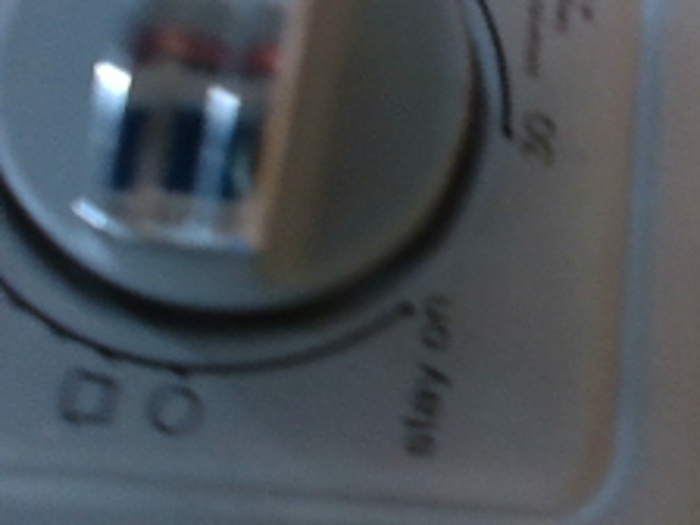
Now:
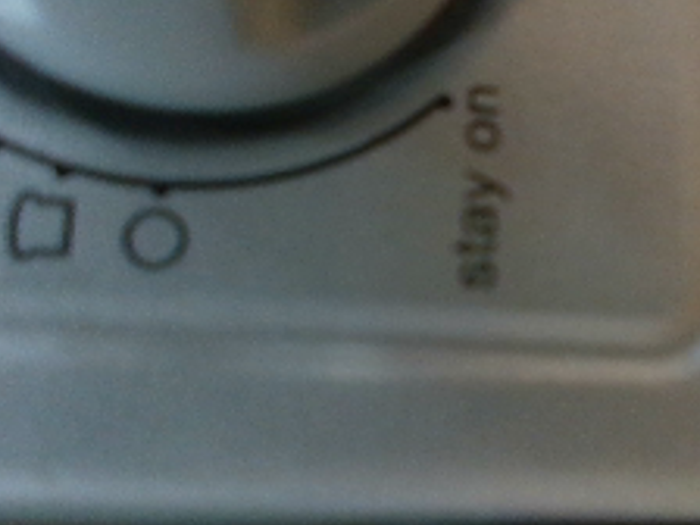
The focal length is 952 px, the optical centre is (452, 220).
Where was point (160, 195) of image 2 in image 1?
[182, 376]
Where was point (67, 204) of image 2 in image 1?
[110, 381]
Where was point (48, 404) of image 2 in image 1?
out of view
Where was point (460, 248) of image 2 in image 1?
[408, 423]
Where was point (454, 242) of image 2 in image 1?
[404, 418]
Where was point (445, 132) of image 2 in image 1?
[406, 333]
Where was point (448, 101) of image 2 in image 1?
[411, 310]
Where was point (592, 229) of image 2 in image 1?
[511, 413]
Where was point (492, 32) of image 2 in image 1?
[447, 253]
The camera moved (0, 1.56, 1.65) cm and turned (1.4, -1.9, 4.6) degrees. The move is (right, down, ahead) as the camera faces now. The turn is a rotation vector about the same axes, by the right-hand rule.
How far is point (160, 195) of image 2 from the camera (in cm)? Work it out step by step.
Match in image 1: (182, 376)
Lens distortion: small
With the camera's turn undone = (182, 376) rotated by (-1.4, 1.9, -4.6) degrees = (229, 418)
Disparity in y = 418 - 195 = 223 px
Pixels from centre = 418 - 220 = 198 px
Depth = (focal length × move down - pixels from centre × move ahead) / disparity = (952 × 1.56 - 198 × 1.65) / 223 = (1485.12 - 326.7) / 223 = 1158.42 / 223 = 5.2 cm
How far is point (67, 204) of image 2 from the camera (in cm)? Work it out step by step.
Match in image 1: (110, 381)
Lens distortion: small
With the camera's turn undone = (110, 381) rotated by (-1.4, 1.9, -4.6) degrees = (158, 429)
Disparity in y = 429 - 204 = 225 px
Pixels from centre = 429 - 220 = 209 px
Depth = (focal length × move down - pixels from centre × move ahead) / disparity = (952 × 1.56 - 209 × 1.65) / 225 = (1485.12 - 344.85) / 225 = 1140.27 / 225 = 5.1 cm
